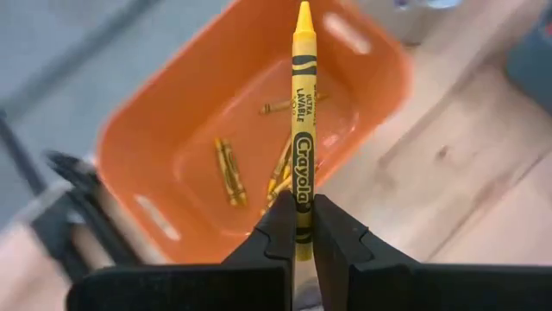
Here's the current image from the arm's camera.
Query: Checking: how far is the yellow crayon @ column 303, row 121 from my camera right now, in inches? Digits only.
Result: 3.8
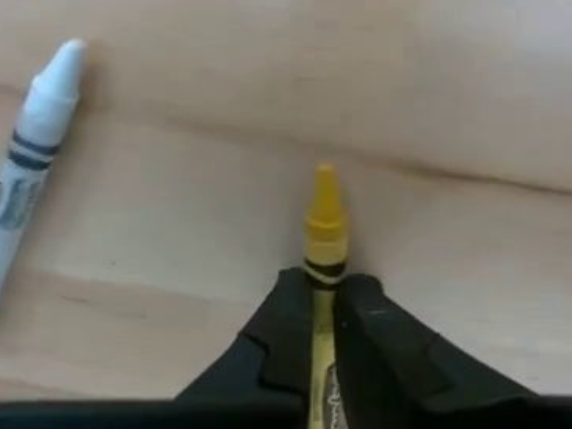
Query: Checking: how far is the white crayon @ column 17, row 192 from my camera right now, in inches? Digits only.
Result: 3.9
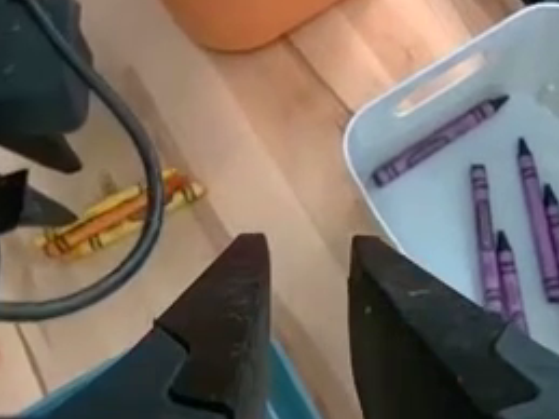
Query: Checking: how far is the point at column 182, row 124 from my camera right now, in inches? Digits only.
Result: 16.8
